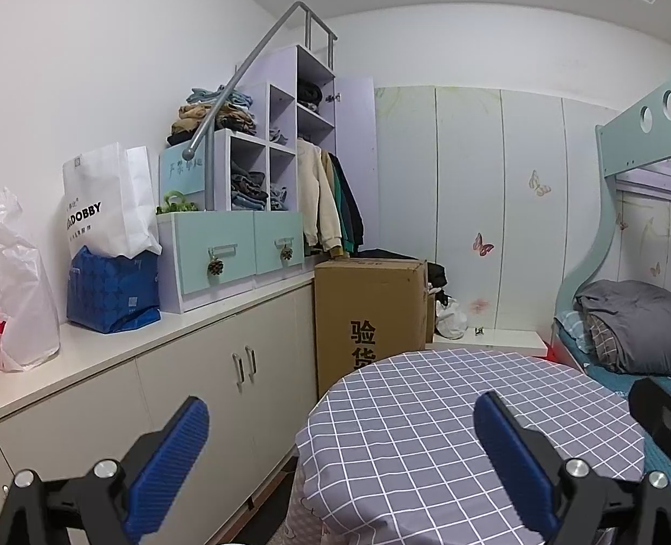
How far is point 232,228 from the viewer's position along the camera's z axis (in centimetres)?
108.5

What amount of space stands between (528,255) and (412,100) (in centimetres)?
114.7

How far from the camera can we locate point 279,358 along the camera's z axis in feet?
3.958

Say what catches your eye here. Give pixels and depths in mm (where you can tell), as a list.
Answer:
- white paper bag (110,203): 707 mm
- blue bag (115,290): 721 mm
- plastic bag (4,290)
- cardboard box (370,312): 1343 mm
- grey checked cloth (445,431): 431 mm
- long white counter (148,333): 722 mm

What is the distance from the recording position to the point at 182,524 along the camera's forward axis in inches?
26.33

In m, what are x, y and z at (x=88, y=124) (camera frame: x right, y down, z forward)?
(-0.850, -0.540, 0.836)

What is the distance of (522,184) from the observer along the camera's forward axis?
5.440 ft

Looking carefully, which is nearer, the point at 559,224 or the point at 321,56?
the point at 559,224

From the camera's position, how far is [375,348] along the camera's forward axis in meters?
1.357

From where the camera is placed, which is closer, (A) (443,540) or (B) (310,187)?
(A) (443,540)

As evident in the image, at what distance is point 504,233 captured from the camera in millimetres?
1739

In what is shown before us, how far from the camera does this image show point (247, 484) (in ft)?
3.212

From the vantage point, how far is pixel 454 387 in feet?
1.850

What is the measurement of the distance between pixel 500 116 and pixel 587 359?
141.0cm

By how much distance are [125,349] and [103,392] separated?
109 mm

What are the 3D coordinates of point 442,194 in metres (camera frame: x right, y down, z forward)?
(0.619, -0.463, 1.837)

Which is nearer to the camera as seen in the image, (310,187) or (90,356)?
(90,356)

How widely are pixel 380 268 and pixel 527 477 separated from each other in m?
1.254
